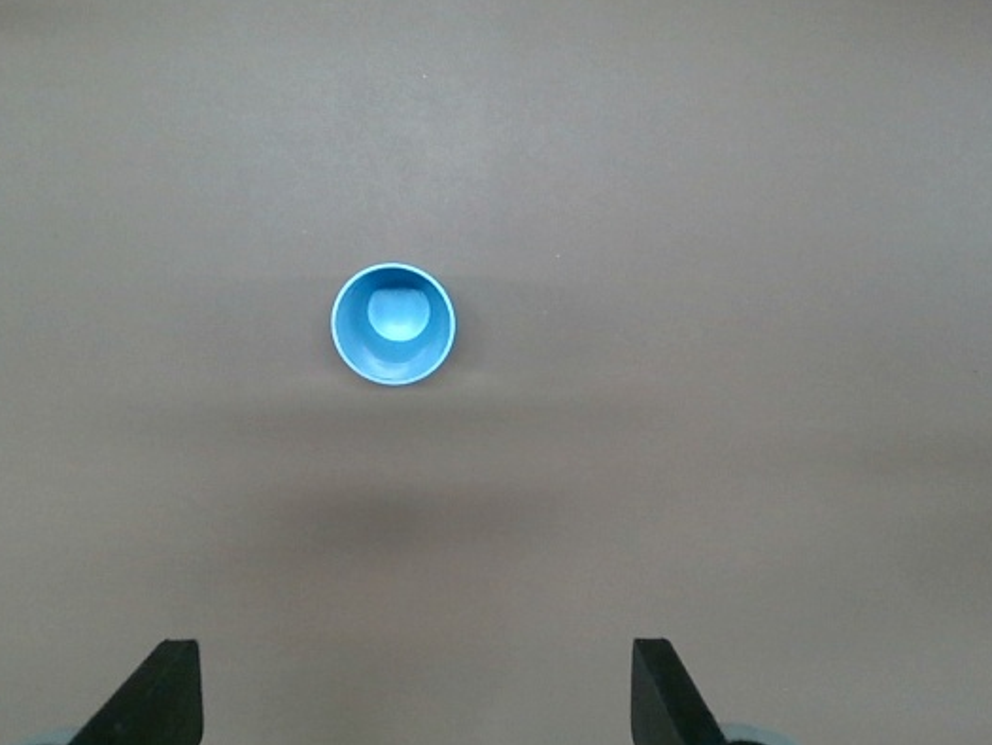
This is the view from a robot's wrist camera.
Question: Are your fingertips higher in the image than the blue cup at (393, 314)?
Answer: no

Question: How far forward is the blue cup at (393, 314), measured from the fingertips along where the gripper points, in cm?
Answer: 40.5 centimeters

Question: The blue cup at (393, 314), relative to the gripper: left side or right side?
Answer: left

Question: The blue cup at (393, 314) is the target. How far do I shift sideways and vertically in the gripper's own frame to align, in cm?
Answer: 4.5 centimeters to the left / 7.6 centimeters up

